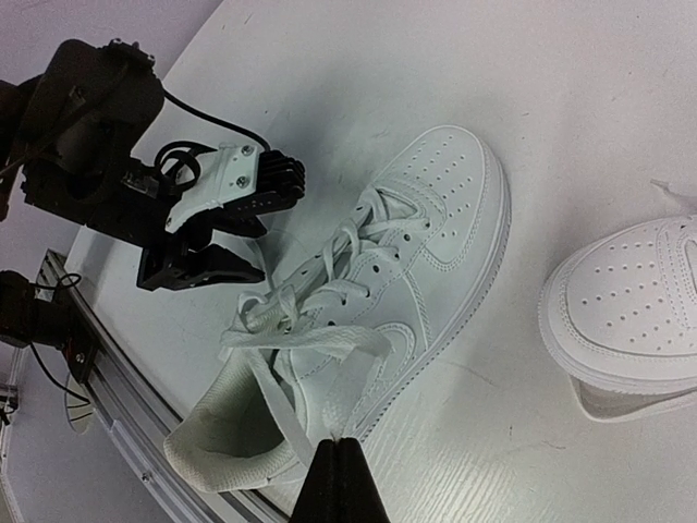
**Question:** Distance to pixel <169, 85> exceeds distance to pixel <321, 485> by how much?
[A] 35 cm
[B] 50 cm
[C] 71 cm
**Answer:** B

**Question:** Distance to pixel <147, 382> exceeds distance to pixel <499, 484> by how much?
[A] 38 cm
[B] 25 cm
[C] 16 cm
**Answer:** C

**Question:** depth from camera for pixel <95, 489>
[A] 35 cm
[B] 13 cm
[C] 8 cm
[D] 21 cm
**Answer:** A

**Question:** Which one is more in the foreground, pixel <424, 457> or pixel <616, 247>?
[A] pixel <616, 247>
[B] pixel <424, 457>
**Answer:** A

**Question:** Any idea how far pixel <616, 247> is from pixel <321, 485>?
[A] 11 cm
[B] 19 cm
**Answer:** B

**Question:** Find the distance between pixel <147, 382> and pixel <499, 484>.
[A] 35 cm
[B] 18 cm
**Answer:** A

